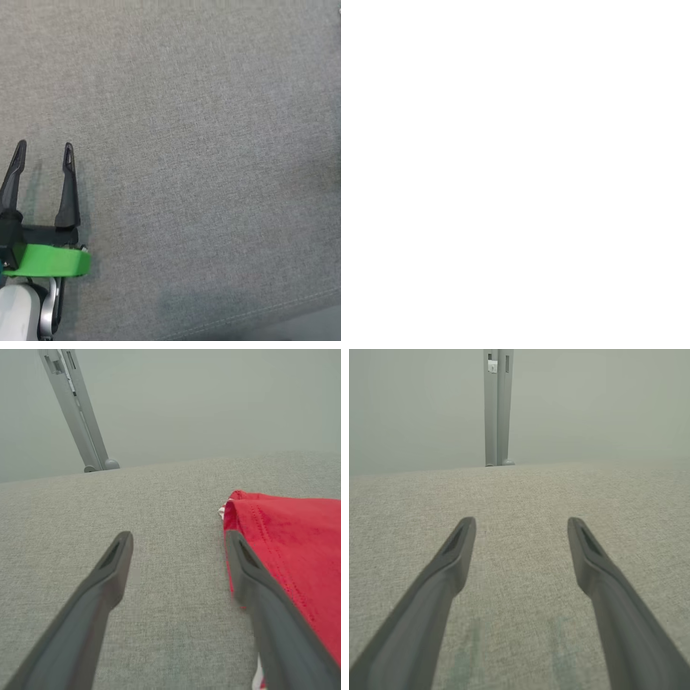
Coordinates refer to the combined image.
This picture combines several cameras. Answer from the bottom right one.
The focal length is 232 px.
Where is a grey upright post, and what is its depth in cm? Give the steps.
Position in the image: (492, 406)
Edges: (484, 407), (510, 407)
Apparent size = 510 - 484 = 26 px
Actual size ≈ 7.0 cm
Depth = focal length × actual size / apparent size = 232 × 7.0 / 26 = 62.5 cm
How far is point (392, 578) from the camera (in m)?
0.161
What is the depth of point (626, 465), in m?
0.390
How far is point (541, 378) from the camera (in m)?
0.588
